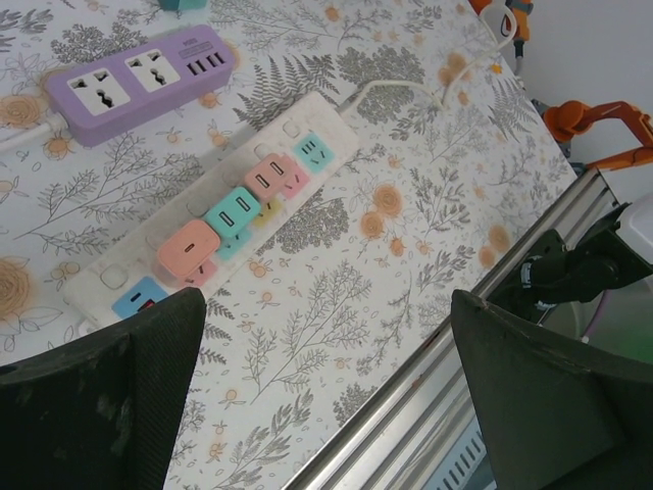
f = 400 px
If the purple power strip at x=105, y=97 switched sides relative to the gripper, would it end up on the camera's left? No
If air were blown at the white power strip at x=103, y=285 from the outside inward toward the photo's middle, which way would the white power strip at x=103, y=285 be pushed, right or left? Right
